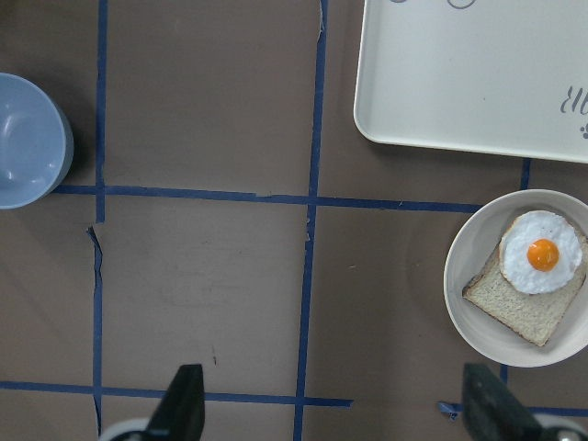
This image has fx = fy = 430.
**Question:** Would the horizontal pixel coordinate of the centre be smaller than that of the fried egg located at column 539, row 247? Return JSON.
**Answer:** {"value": "yes"}

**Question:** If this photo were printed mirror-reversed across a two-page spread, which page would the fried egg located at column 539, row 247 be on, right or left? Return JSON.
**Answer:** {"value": "left"}

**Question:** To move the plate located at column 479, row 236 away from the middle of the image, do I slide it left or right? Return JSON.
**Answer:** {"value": "right"}

